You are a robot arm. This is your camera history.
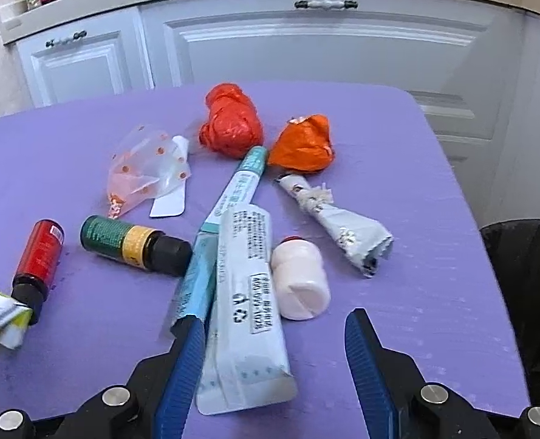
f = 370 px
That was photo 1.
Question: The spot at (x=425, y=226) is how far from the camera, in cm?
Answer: 21.5 centimeters

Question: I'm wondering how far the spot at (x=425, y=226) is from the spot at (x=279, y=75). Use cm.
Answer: 61.0 centimeters

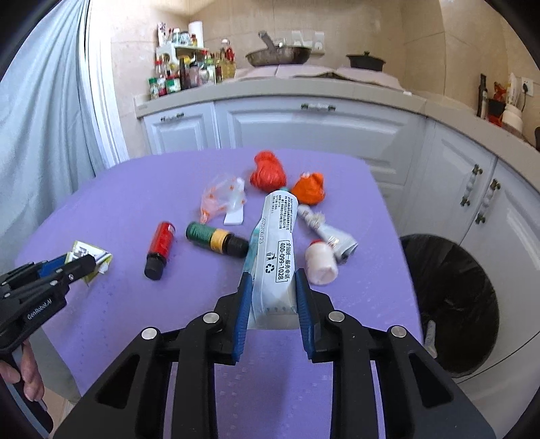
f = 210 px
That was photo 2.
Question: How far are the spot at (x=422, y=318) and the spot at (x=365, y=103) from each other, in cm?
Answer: 66.5 centimeters

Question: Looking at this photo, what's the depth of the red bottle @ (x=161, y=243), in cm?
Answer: 20.0 centimeters

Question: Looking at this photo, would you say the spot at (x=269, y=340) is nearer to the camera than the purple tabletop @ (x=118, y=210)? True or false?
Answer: true

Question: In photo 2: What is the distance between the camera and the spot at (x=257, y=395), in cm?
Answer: 10.5 centimeters

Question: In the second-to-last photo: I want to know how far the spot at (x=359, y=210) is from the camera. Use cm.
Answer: 23.2 centimeters

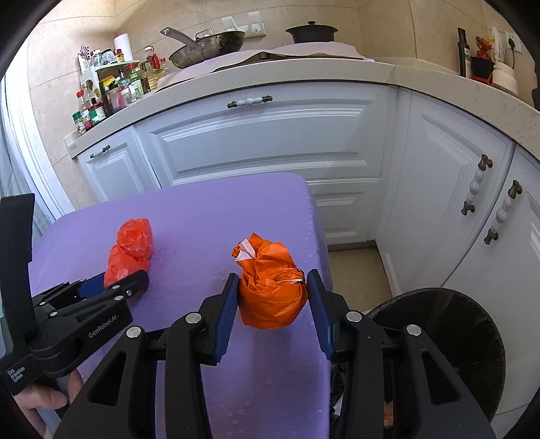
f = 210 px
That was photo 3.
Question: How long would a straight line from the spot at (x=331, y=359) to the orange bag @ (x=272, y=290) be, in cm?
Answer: 4.7 centimeters

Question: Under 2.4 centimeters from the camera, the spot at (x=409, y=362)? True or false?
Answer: false

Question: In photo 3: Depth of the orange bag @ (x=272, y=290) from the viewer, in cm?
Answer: 10.1 centimeters

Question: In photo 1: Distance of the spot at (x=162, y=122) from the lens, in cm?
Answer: 37.6 centimeters

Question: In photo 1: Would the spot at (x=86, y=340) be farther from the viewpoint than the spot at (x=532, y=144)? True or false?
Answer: false

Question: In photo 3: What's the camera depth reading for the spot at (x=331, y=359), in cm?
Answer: 6.5 centimeters

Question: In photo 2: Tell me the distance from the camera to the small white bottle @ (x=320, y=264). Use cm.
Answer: 16.5 centimeters

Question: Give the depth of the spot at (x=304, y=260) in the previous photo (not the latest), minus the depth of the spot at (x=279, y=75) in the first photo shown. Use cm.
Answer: -53.9 centimeters

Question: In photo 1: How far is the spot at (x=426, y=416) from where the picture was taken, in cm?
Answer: 6.9 centimeters

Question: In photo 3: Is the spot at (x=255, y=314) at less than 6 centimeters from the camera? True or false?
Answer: false

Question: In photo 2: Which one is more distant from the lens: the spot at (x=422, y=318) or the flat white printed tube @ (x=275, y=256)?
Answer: the spot at (x=422, y=318)

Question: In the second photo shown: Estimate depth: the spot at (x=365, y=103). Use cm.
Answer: 56.9 centimeters

